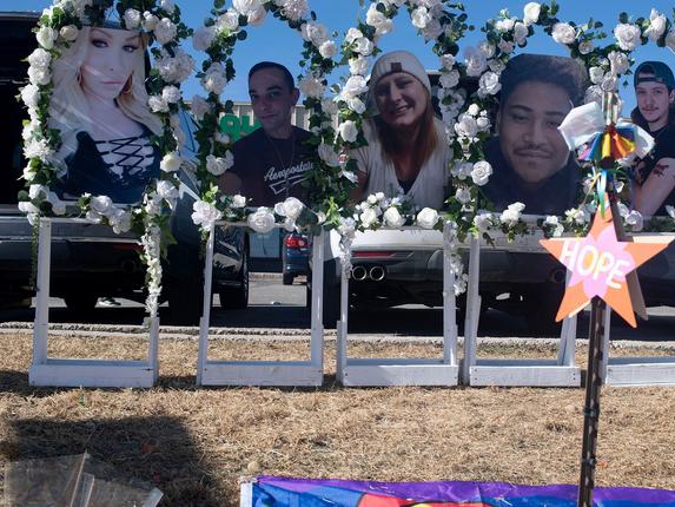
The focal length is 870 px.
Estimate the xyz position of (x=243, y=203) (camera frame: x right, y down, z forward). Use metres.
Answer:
(-0.52, -0.28, 4.85)

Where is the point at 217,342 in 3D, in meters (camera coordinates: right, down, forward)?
(-0.87, 0.65, 6.34)

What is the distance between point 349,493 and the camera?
2.98 metres

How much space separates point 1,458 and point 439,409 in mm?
2107

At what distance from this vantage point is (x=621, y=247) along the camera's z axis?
7.95 feet

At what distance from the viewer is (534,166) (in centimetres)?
523

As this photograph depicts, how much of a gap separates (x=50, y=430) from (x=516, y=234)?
2.82 meters

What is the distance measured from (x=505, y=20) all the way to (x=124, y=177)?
94.3 inches

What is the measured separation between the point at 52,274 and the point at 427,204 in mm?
2956

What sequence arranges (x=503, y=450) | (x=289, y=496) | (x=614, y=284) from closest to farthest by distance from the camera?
(x=614, y=284), (x=289, y=496), (x=503, y=450)

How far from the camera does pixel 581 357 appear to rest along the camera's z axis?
6021mm

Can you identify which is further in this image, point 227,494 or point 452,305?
point 452,305

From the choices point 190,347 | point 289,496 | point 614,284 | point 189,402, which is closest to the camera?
point 614,284

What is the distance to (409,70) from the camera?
16.6 feet

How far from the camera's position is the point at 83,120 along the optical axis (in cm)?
490

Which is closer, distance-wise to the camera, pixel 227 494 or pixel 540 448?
pixel 227 494

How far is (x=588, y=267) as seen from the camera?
2525mm

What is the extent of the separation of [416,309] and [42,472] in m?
7.74

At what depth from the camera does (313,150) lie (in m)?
4.98

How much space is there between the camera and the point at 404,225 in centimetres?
507

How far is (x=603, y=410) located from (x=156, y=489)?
8.24ft

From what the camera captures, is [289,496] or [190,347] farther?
[190,347]

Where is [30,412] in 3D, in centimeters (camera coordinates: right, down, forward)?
(-146, 75, 417)
